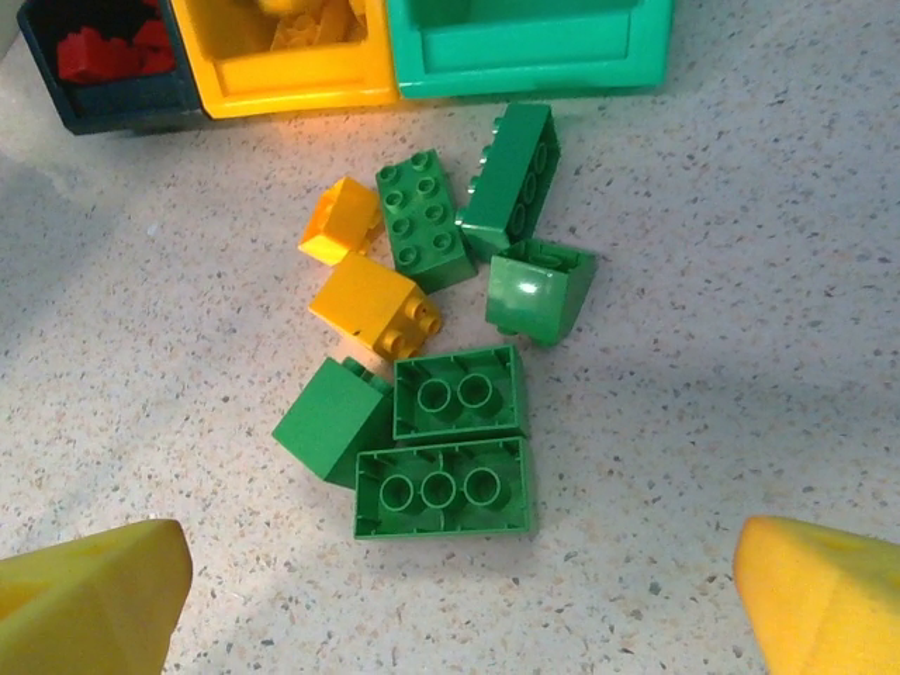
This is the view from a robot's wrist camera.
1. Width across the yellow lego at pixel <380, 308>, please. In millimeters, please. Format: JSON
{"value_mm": 30}
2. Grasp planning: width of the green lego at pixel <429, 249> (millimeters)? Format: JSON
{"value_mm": 30}
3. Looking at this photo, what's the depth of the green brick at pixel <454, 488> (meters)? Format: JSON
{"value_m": 0.192}
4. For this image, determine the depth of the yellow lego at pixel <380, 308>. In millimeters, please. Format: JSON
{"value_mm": 219}
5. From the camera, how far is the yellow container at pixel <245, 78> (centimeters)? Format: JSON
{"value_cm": 29.1}
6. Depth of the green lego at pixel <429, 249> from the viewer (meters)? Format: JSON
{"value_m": 0.237}
